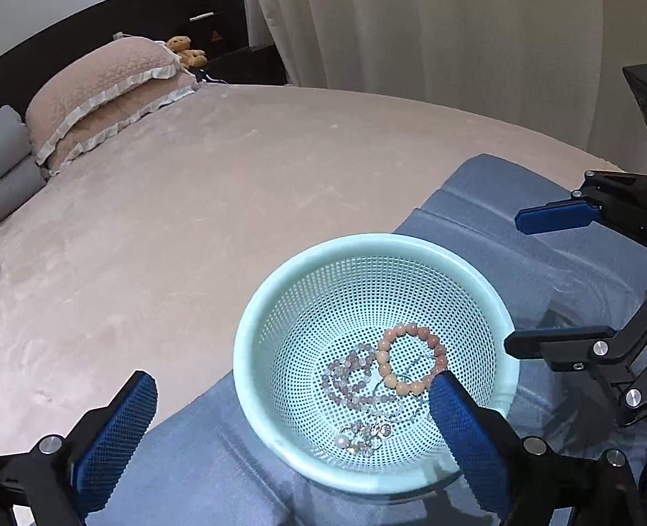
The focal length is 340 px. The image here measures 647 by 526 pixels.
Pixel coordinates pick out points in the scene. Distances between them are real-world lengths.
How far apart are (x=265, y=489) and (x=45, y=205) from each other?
3.060 ft

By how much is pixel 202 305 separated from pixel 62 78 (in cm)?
123.3

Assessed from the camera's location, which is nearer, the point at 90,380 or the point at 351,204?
the point at 90,380

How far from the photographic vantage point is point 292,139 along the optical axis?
2.050 ft

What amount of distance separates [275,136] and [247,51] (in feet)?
3.774

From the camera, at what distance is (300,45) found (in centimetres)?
135.2

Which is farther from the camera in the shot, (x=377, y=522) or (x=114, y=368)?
(x=114, y=368)

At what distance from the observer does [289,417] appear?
9.81 inches

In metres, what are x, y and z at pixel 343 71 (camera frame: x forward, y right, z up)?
(1.337, 0.106, 0.851)

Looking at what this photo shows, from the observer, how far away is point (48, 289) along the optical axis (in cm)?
42.2

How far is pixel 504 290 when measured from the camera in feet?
1.032

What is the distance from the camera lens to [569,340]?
13.8 cm

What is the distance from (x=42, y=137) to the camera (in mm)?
817

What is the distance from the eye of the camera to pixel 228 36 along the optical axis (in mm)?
1502

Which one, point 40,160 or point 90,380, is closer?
point 90,380

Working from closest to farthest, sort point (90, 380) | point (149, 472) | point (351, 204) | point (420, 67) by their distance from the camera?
1. point (149, 472)
2. point (90, 380)
3. point (351, 204)
4. point (420, 67)

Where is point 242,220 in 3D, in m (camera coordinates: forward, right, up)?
(0.456, -0.111, 0.060)

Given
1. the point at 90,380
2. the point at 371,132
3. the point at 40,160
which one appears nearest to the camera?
the point at 90,380

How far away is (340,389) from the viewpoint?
26.8cm

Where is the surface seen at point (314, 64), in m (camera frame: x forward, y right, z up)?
(1.405, -0.020, 0.938)

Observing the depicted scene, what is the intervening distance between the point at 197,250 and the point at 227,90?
2.896ft

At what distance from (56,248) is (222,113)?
56.1cm

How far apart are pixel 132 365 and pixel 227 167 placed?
0.401m
